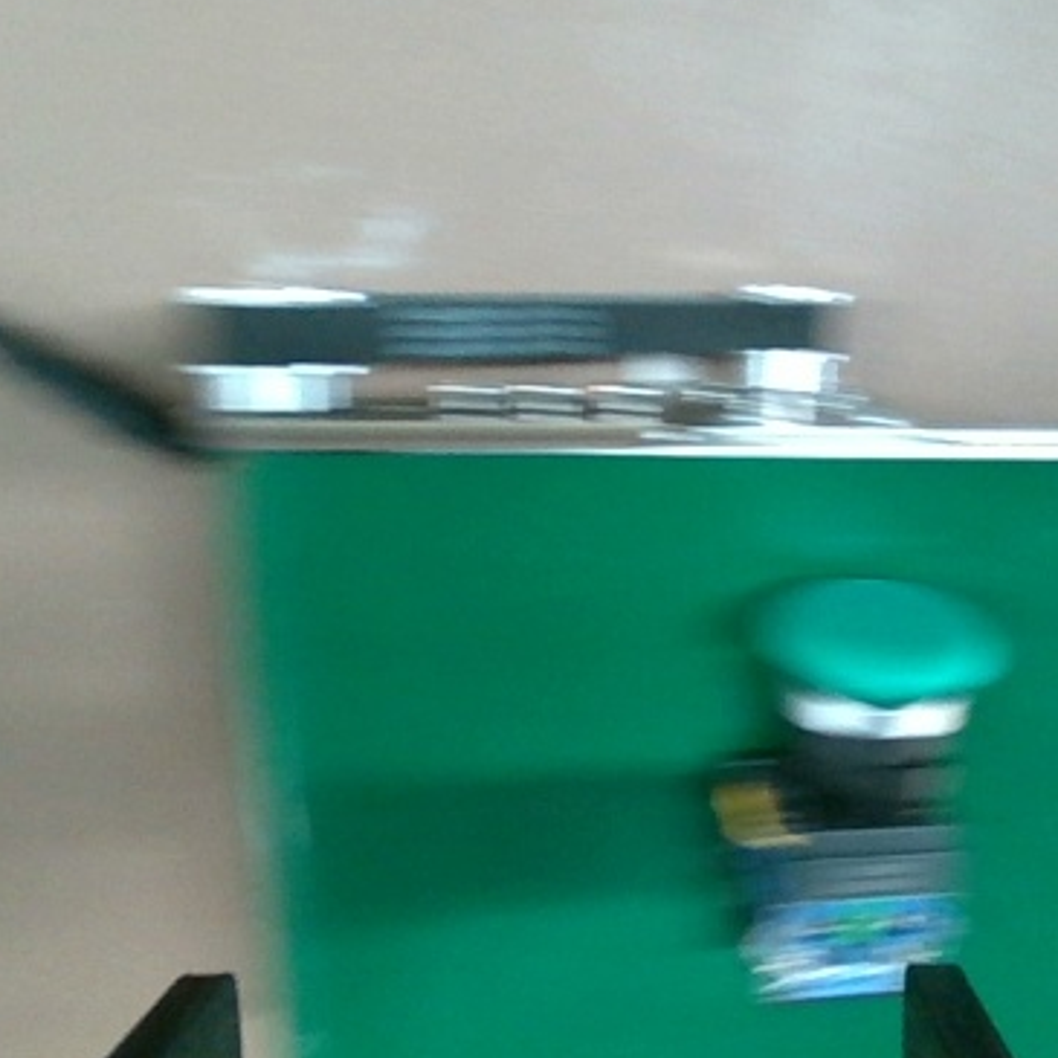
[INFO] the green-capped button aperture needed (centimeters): 2.4
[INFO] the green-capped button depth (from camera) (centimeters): 21.3
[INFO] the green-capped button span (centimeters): 5.1
